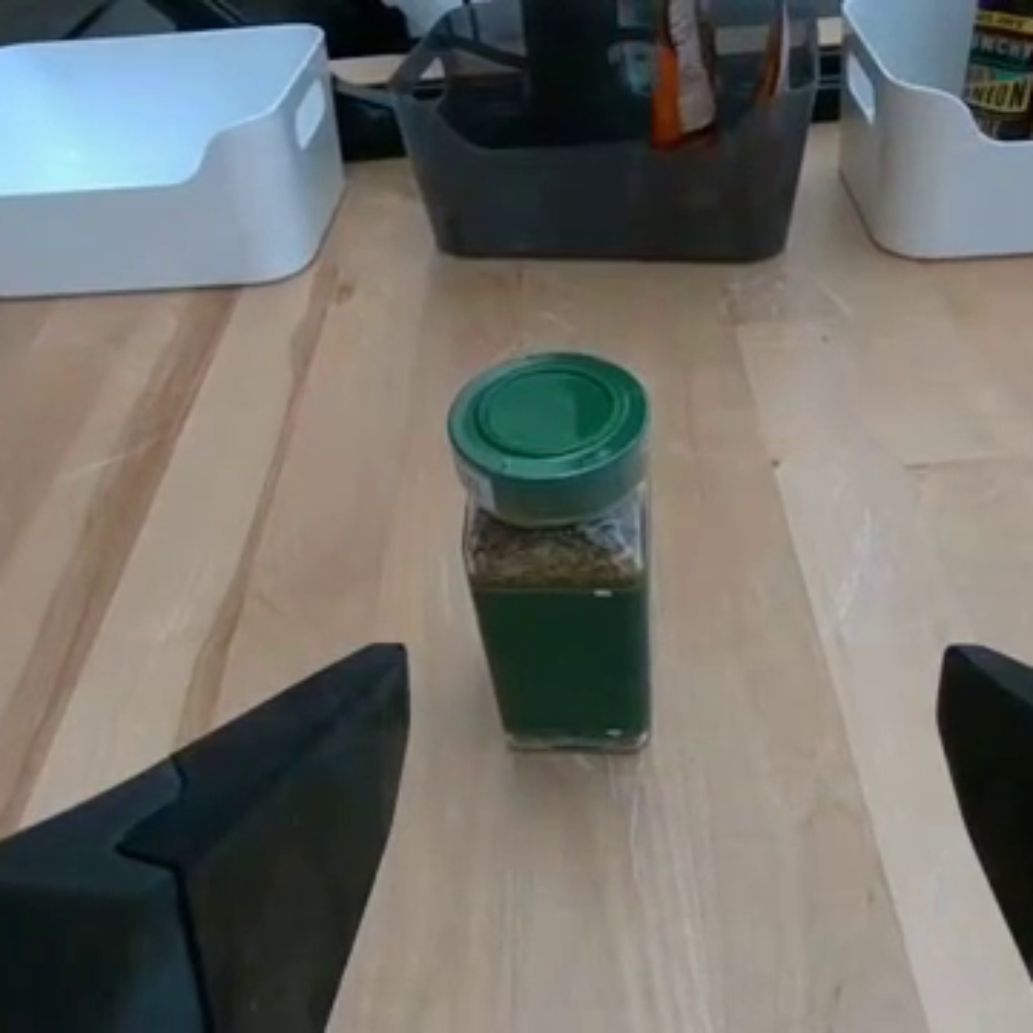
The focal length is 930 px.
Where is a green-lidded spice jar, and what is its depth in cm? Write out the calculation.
Pixel: (546, 417)
Endpoints: (465, 554), (649, 551)
Size in pixels = sqrt((649 - 465)^2 + (554 - 551)^2) = 184 px
Real size: about 4.2 cm
Distance = focal length * real size / size in pixels = 930 * 4.2 / 184 = 21.2 cm
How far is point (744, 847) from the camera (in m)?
0.240
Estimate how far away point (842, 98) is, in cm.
50.6
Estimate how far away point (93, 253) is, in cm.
44.8
